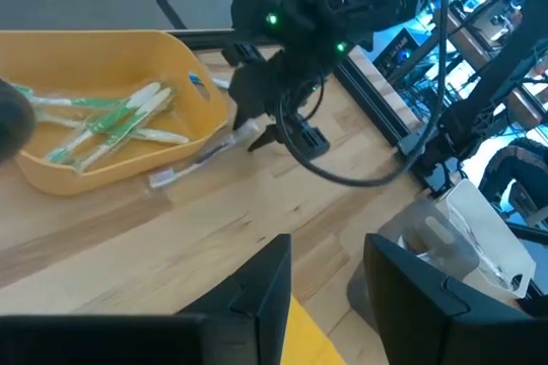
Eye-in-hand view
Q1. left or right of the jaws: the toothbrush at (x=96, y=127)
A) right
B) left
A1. B

